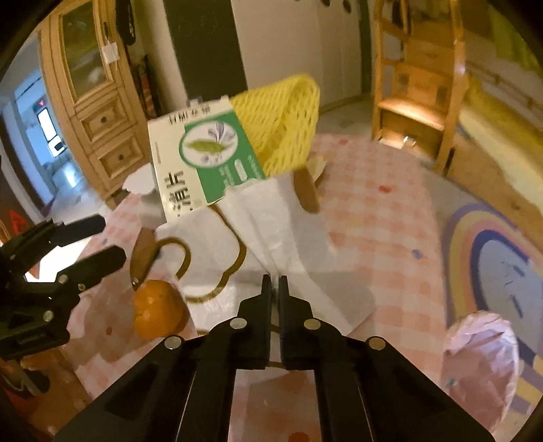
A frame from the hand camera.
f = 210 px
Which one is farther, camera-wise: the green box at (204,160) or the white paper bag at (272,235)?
The green box.
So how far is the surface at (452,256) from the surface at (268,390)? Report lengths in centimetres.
~81 cm.
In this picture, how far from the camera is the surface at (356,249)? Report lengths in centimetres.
~17 cm.
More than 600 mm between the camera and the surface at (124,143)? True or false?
True.
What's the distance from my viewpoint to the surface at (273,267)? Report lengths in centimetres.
~12 cm.
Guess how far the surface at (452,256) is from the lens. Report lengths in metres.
~0.56 m.
